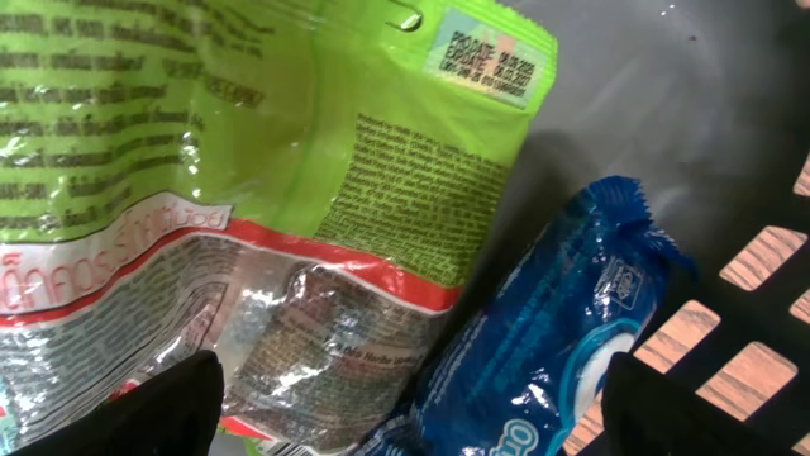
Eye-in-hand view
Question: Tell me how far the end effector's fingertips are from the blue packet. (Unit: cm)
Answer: 3.9 cm

